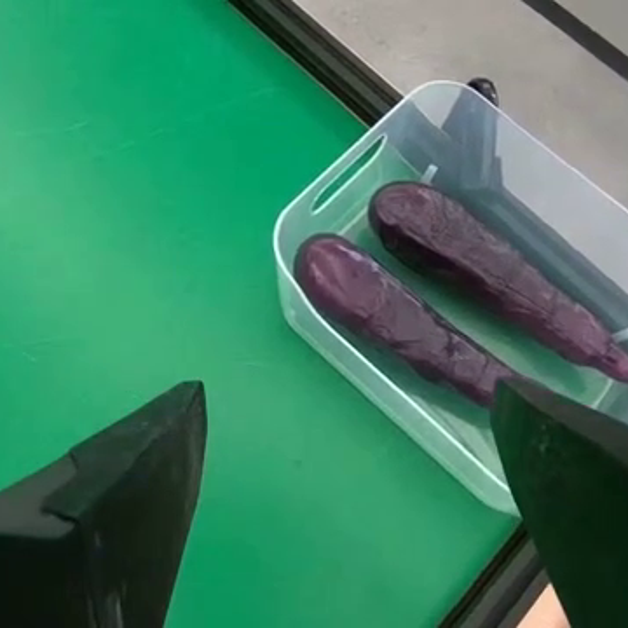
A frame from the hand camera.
1. The dark purple eggplant at (433, 236) — how wide is it in reality?
34 mm
